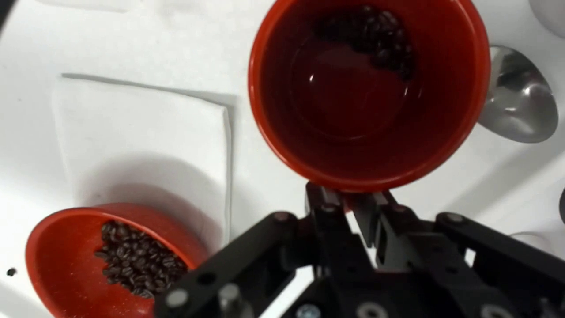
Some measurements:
Quick one: the surface at 347,62 or the surface at 299,142, which is farther out from the camera?
Answer: the surface at 347,62
What's the distance from my viewpoint to the surface at 228,185?
Answer: about 25.9 centimeters
Can you tell how far the surface at 519,196 is from the camera?
Answer: about 19.9 centimeters
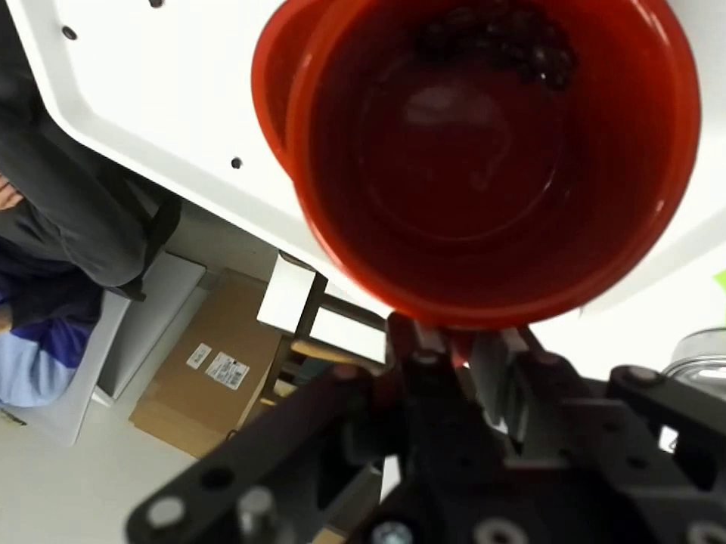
Quick one: the surface at 517,483 or the surface at 662,406, which is farther out from the camera?
Answer: the surface at 662,406
What's the distance from my viewpoint to the surface at 281,124?
Answer: about 28.7 centimeters
Can you tell how far the surface at 390,91 is from the camera?
Answer: about 18.1 centimeters
